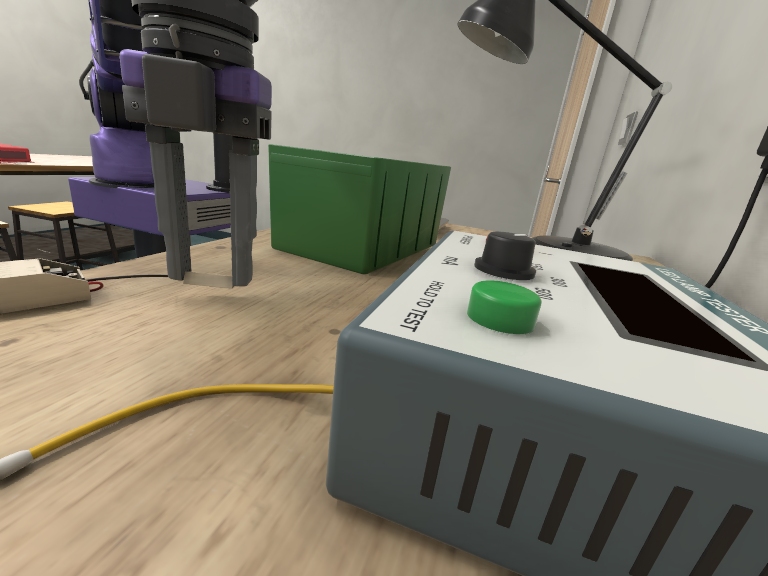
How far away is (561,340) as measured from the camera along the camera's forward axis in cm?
11.9

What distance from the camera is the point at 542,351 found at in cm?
11.0

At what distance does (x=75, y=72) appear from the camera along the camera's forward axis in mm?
3055

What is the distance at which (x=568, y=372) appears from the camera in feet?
0.327

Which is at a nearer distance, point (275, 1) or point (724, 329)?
point (724, 329)

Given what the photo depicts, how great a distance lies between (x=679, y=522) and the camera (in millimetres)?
90

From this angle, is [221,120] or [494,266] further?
[221,120]

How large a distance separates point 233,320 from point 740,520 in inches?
10.53

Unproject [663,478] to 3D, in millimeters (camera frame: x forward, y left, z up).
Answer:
(88, -69, -47)

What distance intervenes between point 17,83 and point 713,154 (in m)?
4.190

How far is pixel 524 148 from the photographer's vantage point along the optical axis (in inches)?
105.15

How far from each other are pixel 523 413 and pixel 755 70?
757mm

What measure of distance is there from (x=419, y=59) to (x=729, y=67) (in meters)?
2.551

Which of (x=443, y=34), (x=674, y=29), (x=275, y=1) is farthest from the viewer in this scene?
(x=275, y=1)

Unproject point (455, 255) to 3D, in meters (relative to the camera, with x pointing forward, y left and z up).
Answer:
(0.215, -0.043, 0.020)

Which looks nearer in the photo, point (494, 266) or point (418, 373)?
point (418, 373)

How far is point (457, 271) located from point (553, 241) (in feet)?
1.782

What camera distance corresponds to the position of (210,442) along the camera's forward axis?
156mm

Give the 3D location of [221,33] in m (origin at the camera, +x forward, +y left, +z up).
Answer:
(0.207, 0.094, 0.148)

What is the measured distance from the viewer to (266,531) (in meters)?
0.123

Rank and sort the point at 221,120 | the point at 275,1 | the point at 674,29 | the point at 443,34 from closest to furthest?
the point at 221,120 < the point at 674,29 < the point at 443,34 < the point at 275,1

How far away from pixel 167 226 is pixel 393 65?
306.3cm

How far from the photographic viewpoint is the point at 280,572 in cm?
11.2
